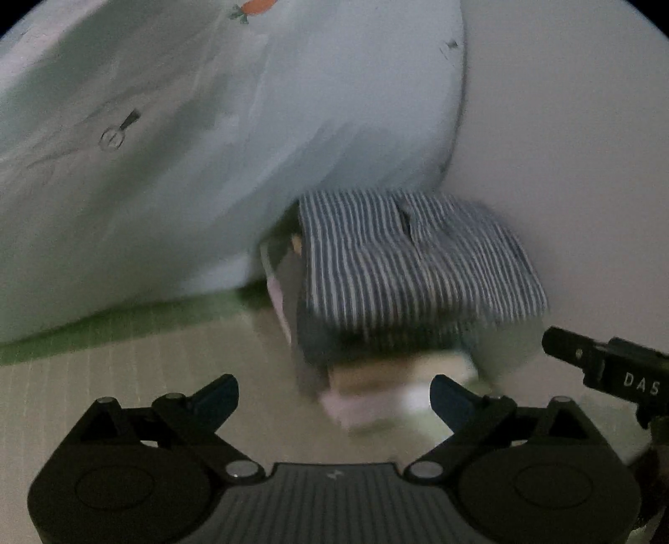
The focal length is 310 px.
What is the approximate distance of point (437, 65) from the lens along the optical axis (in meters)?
0.369

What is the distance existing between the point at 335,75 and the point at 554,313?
0.448 meters

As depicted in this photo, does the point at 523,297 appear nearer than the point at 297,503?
No

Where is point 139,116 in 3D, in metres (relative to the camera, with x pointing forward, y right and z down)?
(0.220, -0.194, -0.181)

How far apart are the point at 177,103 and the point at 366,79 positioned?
0.254 m

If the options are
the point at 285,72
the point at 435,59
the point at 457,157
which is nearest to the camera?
the point at 285,72

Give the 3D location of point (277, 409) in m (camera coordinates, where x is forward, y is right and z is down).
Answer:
(0.394, -0.079, 0.146)

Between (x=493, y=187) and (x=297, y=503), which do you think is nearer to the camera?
(x=297, y=503)

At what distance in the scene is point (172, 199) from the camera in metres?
0.302

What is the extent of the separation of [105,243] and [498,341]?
1.893 ft

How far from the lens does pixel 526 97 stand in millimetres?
324

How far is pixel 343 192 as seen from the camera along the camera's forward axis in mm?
423

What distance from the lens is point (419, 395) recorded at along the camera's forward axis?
371 millimetres

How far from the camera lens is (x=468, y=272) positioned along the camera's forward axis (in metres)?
0.334

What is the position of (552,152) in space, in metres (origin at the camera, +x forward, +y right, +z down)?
(0.321, 0.303, -0.207)

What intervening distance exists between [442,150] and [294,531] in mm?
558

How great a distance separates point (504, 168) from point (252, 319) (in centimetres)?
47.7

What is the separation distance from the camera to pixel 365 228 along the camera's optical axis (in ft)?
1.256

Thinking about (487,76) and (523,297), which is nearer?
(523,297)

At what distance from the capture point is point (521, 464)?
0.053 metres

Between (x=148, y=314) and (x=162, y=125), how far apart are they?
314mm

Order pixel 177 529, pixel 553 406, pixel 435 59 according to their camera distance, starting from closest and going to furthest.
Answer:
pixel 177 529 < pixel 553 406 < pixel 435 59

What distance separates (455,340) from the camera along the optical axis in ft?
1.231
